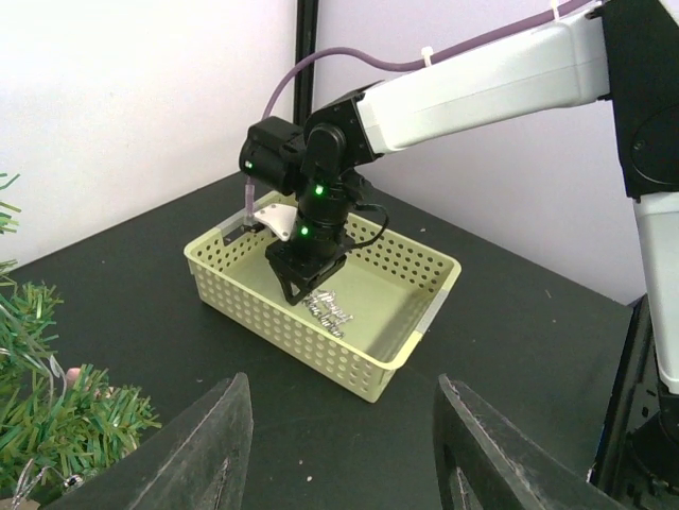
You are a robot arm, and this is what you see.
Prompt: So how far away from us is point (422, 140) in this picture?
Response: Looks like 343 millimeters.

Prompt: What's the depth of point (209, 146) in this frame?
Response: 767 millimeters or so.

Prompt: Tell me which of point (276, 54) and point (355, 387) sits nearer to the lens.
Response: Point (355, 387).

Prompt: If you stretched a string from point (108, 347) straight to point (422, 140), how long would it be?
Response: My estimate is 417 millimeters.

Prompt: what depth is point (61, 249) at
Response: Roughly 599 millimeters from the viewpoint.

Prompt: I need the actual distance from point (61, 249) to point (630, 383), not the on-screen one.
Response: 795 millimeters

